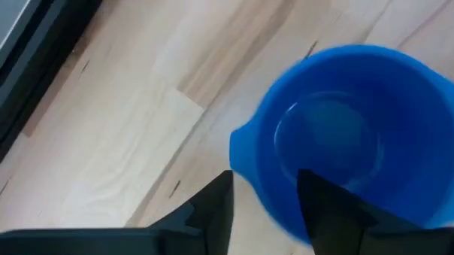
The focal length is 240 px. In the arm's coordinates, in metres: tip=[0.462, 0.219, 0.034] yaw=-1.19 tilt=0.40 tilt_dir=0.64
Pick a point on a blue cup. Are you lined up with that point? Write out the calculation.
Blue cup: at (363, 119)
Where the gripper would land: (265, 180)
Error right in the picture ≈ 0.053 m
Error up in the picture ≈ 0.030 m
Picture right, in the arm's axes = (cos(yaw), sin(yaw)) = (cos(-1.19), sin(-1.19)) = (0.372, -0.928)
Picture up, in the arm's axes = (-sin(yaw), cos(yaw)) = (0.928, 0.372)
Move = error right · picture right + error up · picture up = 0.053 · (0.372, -0.928) + 0.030 · (0.928, 0.372) = (0.048, -0.038) m
New position = tip + move = (0.462, 0.219) + (0.048, -0.038) = (0.510, 0.181) m
Length of the move = √(0.048² + (-0.038)²) = 0.061 m
Lined up (within 0.02 m)? 0.061 ≥ 0.02, so no
